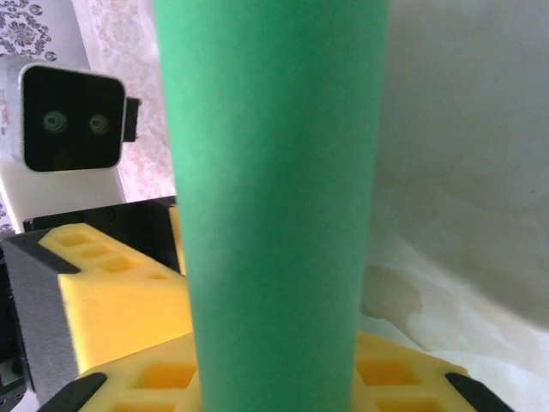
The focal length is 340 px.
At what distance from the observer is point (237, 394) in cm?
5.0

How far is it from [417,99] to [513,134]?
1.03 inches

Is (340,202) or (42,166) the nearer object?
(340,202)

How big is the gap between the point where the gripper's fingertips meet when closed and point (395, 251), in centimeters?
5.2

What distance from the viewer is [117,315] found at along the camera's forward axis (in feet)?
0.30

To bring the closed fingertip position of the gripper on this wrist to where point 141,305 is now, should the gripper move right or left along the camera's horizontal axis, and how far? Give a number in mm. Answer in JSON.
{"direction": "left", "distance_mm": 37}

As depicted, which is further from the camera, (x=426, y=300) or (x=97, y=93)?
(x=97, y=93)

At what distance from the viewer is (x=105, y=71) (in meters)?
0.41

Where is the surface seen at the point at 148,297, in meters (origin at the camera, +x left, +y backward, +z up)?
(0.034, -0.091, -0.024)

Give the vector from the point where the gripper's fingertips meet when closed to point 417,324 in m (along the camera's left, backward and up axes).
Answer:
(-0.050, -0.025, -0.005)

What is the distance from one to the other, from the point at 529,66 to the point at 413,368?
67mm

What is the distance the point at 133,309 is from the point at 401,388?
6.9 cm

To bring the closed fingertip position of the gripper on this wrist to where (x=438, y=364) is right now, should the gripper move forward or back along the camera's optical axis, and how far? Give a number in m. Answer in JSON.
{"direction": "back", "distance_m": 0.026}

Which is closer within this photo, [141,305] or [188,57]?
[188,57]

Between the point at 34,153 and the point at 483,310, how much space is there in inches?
6.82

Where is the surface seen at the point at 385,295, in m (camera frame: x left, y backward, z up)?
(-0.042, -0.127, -0.032)

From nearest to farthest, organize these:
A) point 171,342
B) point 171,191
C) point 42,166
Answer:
point 171,342 → point 42,166 → point 171,191

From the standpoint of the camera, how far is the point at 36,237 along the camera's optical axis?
0.11 m

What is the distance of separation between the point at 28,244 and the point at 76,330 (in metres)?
0.04

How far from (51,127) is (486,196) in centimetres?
16.0

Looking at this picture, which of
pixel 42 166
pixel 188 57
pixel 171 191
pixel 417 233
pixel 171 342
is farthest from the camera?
pixel 171 191

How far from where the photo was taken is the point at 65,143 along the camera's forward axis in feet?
0.47

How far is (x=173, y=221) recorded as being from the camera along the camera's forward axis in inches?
6.26

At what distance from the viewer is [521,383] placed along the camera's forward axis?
94mm

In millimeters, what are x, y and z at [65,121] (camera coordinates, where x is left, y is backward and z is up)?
(89, -142, 37)

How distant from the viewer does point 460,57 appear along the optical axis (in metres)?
0.08

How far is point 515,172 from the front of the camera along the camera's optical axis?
0.260ft
